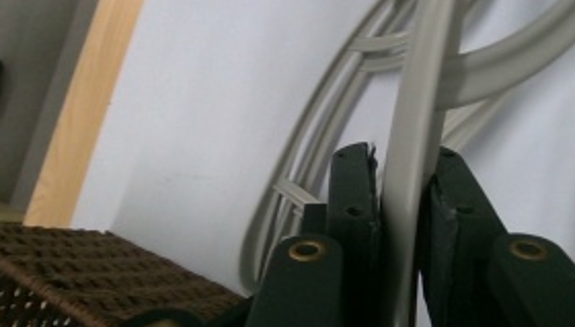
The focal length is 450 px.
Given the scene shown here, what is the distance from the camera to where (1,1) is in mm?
1816

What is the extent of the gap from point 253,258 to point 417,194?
217mm

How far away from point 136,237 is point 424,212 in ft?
1.074

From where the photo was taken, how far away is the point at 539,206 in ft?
0.742

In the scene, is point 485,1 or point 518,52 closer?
point 518,52

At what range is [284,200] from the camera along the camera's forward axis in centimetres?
28.6

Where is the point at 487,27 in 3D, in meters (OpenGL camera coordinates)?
(0.122, 0.083, -0.257)

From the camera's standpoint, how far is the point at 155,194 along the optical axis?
0.373 meters

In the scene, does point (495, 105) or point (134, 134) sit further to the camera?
point (134, 134)

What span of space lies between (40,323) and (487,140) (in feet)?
1.127

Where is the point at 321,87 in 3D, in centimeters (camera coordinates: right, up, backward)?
(2.3, 5.0, -29.2)

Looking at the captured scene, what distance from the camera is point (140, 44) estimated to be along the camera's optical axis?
416 millimetres

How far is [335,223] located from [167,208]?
305mm

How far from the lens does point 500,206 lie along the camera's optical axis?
0.777ft

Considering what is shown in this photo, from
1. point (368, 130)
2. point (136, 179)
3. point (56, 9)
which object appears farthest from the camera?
point (56, 9)

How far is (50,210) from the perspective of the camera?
1.541ft

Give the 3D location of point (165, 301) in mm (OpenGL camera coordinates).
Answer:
(-67, -77, -262)

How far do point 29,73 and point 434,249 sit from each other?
1.816 metres

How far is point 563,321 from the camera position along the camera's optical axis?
5.2cm

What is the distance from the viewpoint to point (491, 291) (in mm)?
66

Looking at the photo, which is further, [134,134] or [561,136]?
[134,134]

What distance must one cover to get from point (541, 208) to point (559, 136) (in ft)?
0.135

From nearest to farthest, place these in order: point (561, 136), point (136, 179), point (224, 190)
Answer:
point (561, 136) < point (224, 190) < point (136, 179)
